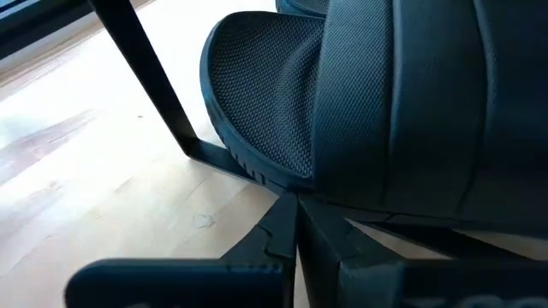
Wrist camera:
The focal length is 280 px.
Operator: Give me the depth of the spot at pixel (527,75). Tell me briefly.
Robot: Around 3.0 in.
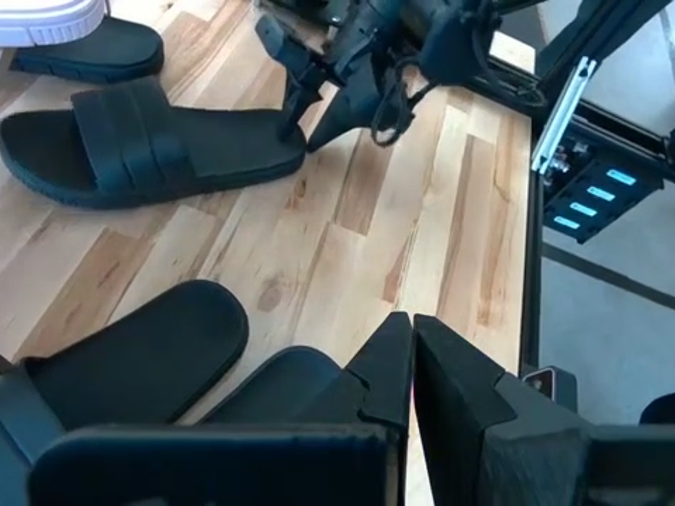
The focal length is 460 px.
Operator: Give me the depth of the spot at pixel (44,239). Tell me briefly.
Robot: Around 15.6 in.
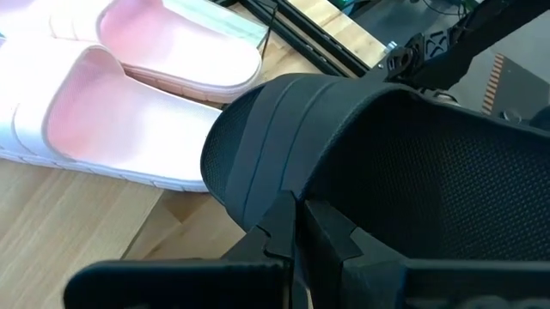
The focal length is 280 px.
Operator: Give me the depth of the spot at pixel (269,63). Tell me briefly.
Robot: Around 21.1 in.
